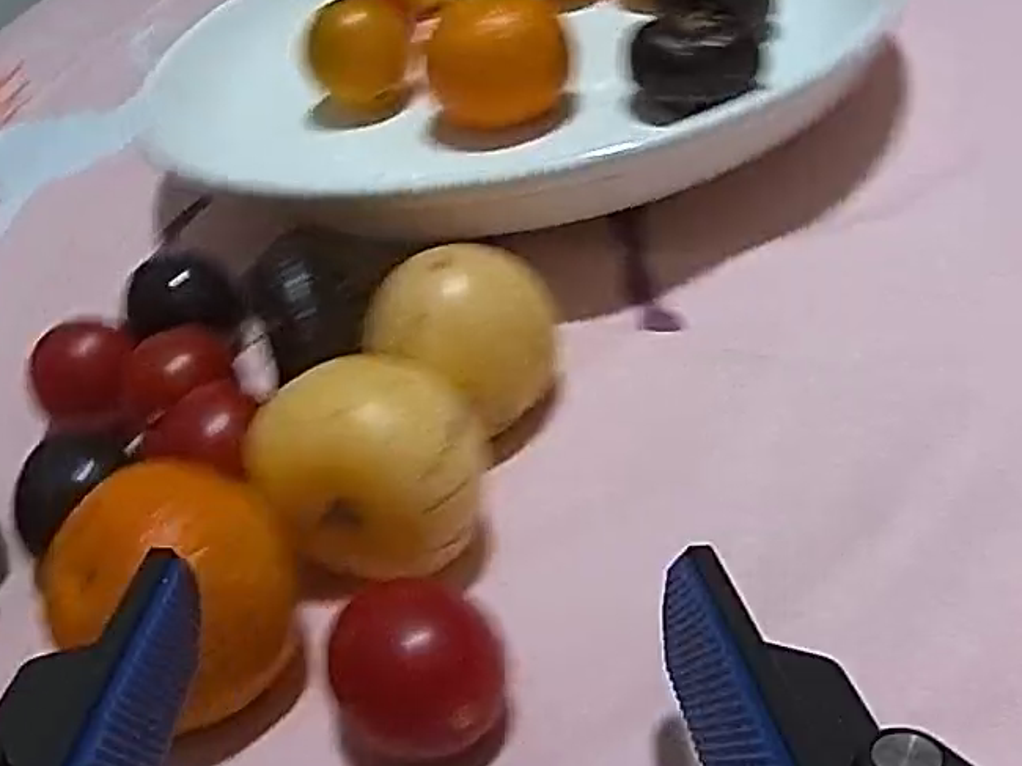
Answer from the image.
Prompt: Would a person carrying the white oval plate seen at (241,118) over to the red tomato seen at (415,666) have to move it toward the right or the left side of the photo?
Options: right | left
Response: right

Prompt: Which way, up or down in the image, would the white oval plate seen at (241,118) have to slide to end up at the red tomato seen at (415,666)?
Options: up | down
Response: down

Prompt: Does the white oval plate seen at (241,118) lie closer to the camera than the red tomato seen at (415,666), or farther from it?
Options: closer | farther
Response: farther

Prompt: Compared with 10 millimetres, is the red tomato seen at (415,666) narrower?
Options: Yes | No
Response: No

